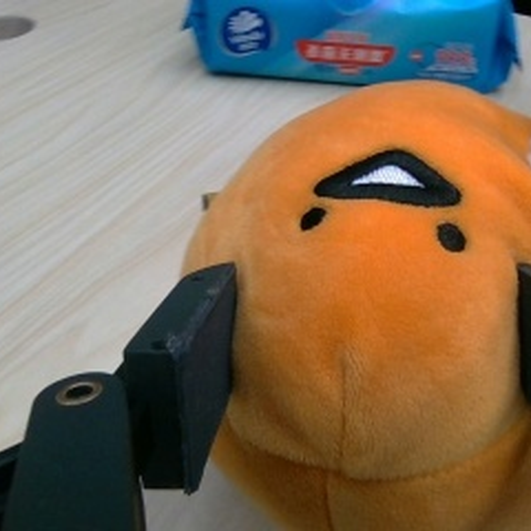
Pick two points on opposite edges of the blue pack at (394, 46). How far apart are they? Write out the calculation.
True size ≈ 20.2 cm
Opposite edges: (198, 46), (516, 46)
Size in the image = 516 − 198 = 318 px
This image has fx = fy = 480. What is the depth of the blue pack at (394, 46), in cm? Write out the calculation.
Depth = focal length × true size ÷ size in the image = 480 × 20.2 ÷ 318 = 30.5 cm
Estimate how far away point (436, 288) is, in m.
0.082
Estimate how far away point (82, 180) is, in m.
0.243
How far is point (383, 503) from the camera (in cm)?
7.8
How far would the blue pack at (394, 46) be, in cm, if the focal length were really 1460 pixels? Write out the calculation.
Depth = focal length × true size ÷ size in the image = 1460 × 20.2 ÷ 318 = 92.7 cm
